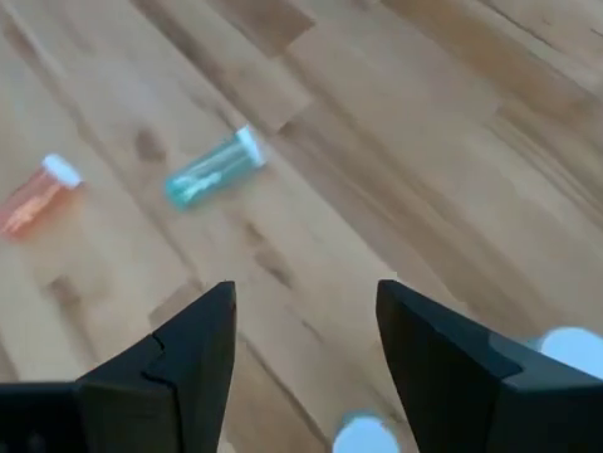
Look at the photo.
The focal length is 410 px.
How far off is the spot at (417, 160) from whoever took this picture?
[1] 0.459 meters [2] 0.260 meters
[2] 0.260 meters
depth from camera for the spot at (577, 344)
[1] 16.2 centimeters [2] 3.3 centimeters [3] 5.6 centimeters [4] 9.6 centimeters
[1] 16.2 centimeters
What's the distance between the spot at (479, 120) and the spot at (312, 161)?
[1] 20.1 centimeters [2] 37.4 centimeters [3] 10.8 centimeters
[3] 10.8 centimeters
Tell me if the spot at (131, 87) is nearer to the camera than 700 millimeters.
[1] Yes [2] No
[1] Yes
